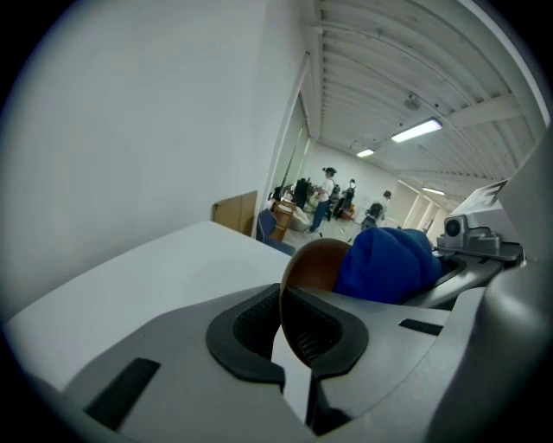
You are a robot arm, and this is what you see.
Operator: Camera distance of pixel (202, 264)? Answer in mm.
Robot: 299 mm.
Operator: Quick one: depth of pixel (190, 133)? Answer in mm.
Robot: 396 mm.
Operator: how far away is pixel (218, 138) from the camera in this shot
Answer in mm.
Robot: 549 mm.
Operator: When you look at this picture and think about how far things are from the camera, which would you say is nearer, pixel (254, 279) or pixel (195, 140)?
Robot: Pixel (254, 279).
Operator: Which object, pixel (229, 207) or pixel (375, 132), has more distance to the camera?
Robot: Pixel (375, 132).
